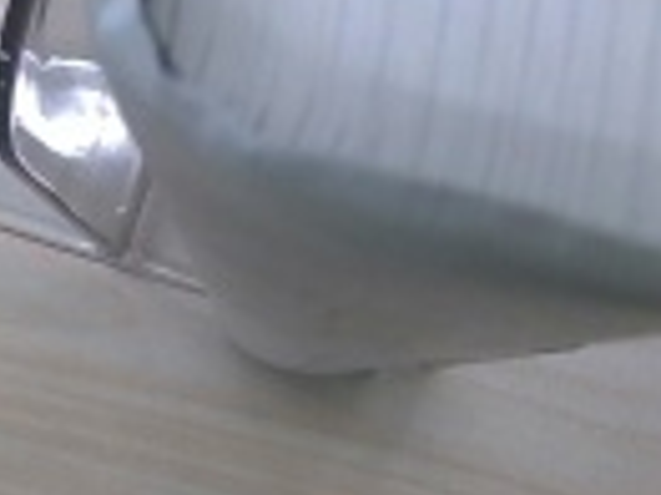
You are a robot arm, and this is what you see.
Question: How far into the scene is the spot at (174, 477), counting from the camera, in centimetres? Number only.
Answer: 26

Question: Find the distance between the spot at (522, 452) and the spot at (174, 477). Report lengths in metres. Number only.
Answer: 0.08

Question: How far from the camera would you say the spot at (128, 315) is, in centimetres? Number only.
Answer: 26

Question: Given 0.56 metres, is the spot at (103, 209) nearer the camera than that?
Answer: yes

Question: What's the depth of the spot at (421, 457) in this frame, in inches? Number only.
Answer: 10

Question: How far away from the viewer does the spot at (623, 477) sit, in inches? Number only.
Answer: 10

